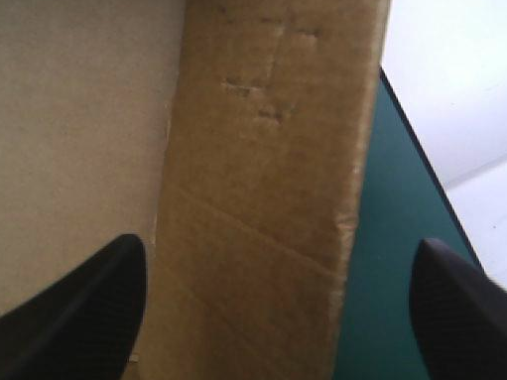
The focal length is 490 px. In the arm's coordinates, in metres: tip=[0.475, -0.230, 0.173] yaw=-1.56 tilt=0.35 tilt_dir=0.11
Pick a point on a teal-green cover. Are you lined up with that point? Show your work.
Teal-green cover: pixel (379, 369)
Going straight down, the gripper lands at: (283, 211)
Error right in the image ≈ 0.045 m
Error up in the image ≈ -0.071 m
Image right, in the arm's axes = (cos(yaw), sin(yaw)) = (cos(-1.56), sin(-1.56)) = (0.011, -1.000)
Image up, in the arm's axes = (-sin(yaw), cos(yaw)) = (1.000, 0.011)
Move = error right × image right + error up × image up = 0.045 × (0.011, -1.000) + (-0.071) × (1.000, 0.011) = (-0.071, -0.046) m
Goal = tip + move = (0.475, -0.230) + (-0.071, -0.046) = (0.404, -0.276) m
Distance to move = √((-0.071)² + (-0.046)²) = 0.085 m
Lined up (within 0.02 m)? 0.085 ≥ 0.02, so no
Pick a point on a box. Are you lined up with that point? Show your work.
Box: pixel (72, 39)
Going straight down, the gripper lands at: (283, 211)
Error right in the image ≈ -0.094 m
Error up in the image ≈ 0.075 m
Image right, in the arm's axes = (cos(yaw), sin(yaw)) = (cos(-1.56), sin(-1.56)) = (0.011, -1.000)
Image up, in the arm's axes = (-sin(yaw), cos(yaw)) = (1.000, 0.011)
Move = error right × image right + error up × image up = -0.094 × (0.011, -1.000) + 0.075 × (1.000, 0.011) = (0.074, 0.095) m
Goal = tip + move = (0.475, -0.230) + (0.074, 0.095) = (0.549, -0.135) m
Distance to move = √(0.074² + 0.095²) = 0.120 m
Lined up (within 0.02 m)? 0.120 ≥ 0.02, so no
